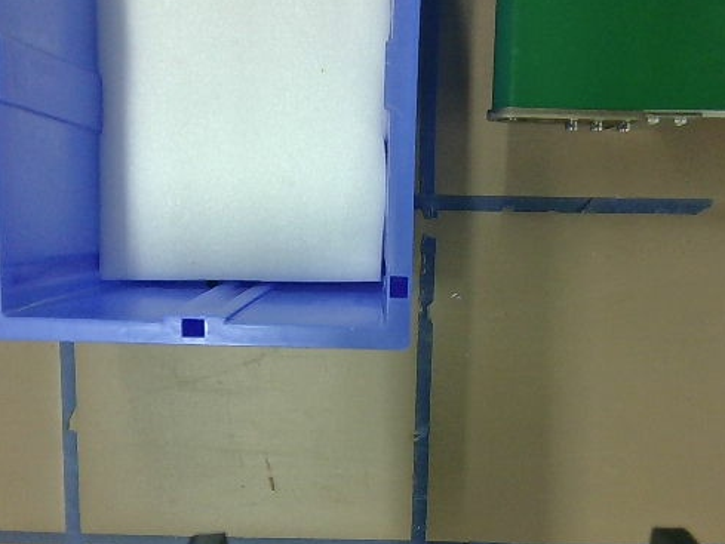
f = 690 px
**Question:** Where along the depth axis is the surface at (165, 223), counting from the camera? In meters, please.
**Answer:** It's 0.417 meters away.

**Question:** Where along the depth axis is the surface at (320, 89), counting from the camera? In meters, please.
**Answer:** 0.408 meters or so.

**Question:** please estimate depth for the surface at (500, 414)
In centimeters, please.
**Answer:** Looks like 45.3 centimeters.

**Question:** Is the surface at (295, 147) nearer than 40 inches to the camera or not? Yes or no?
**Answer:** yes

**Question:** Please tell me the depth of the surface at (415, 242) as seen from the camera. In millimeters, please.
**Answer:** 447 millimeters.

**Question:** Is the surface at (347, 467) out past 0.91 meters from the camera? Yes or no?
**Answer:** no

